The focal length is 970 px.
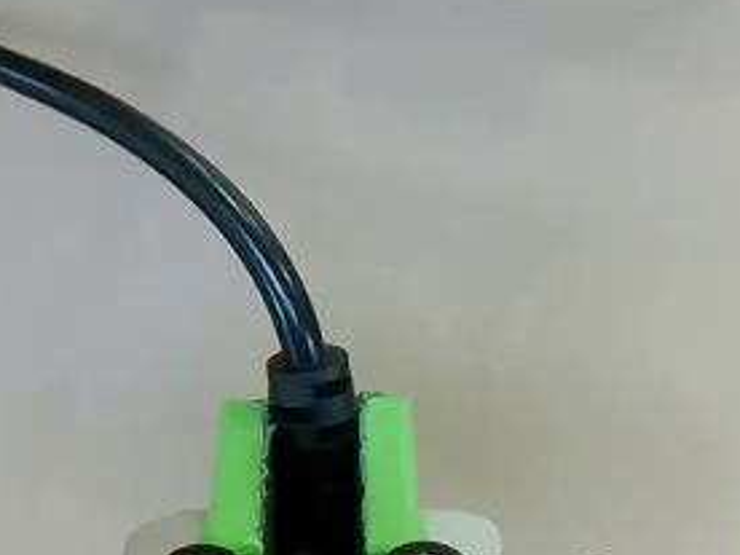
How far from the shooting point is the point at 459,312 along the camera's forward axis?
0.342 m

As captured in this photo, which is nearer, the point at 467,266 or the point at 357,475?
the point at 357,475

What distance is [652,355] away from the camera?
34.7cm

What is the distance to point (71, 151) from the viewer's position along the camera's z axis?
330 mm

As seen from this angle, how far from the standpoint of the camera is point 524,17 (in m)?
0.341

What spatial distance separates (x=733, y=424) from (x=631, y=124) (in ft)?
0.392

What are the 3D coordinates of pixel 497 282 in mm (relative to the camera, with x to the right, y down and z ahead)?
(45, 2, 343)

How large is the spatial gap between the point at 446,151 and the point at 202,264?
94mm

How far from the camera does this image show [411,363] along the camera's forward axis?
0.341 meters

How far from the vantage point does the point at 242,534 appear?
11.7cm

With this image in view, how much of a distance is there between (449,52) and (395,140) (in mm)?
37

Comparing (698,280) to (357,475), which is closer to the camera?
(357,475)

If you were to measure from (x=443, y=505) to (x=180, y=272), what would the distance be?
12.5 cm

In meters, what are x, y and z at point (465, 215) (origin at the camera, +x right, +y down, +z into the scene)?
(0.034, -0.021, 0.342)

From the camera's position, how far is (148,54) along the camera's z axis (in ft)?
1.086

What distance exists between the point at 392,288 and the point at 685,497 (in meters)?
0.137

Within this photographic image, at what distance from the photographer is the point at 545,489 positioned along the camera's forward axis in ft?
1.134

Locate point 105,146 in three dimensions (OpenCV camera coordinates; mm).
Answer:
(-93, -46, 331)

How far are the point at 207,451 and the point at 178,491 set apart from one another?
19 mm

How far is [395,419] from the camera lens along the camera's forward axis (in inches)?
5.51
